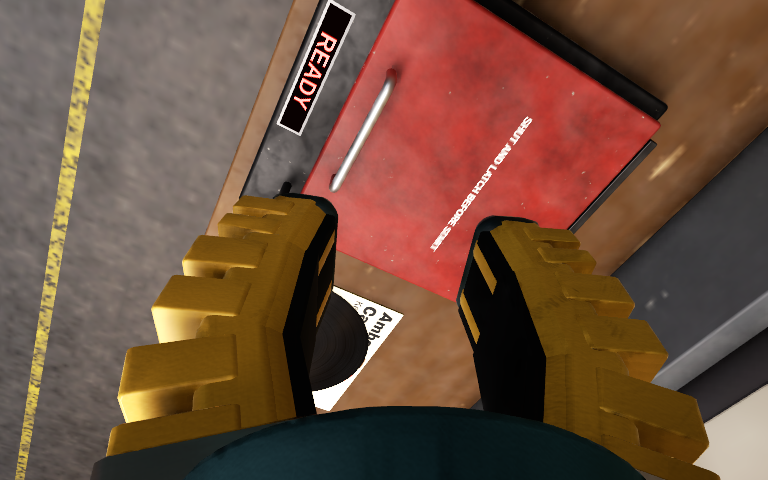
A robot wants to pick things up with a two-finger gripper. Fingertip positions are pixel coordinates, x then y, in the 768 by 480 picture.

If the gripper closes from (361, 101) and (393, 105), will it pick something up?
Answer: Yes

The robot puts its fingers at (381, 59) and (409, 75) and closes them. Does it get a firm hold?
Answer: No

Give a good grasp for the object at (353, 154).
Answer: [[348, 123], [375, 137]]

